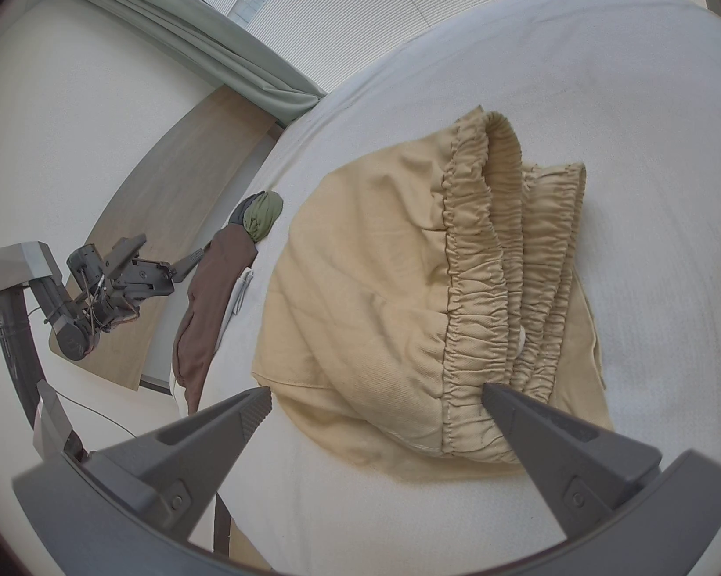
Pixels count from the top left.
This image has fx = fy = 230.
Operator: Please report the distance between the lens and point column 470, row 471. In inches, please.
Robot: Around 3.3in
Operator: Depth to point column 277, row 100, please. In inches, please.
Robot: Around 36.4in
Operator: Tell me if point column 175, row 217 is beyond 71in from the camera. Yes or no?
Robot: No
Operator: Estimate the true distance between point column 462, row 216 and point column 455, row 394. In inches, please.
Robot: Around 3.2in
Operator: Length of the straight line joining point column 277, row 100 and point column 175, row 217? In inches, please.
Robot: Around 30.2in
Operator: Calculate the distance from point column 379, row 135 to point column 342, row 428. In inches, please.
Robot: Around 13.7in
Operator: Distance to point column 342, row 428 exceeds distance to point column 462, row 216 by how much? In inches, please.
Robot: Around 1.3in
